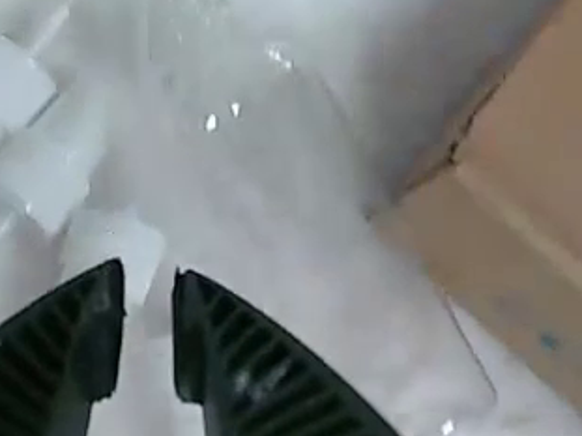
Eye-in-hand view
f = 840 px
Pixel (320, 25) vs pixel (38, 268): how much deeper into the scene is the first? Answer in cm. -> ~3.7 cm
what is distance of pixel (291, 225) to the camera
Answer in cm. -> ~23.4 cm
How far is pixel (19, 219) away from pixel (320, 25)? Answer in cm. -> ~10.6 cm
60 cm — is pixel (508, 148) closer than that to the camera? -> yes
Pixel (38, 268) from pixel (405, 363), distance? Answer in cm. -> ~10.0 cm
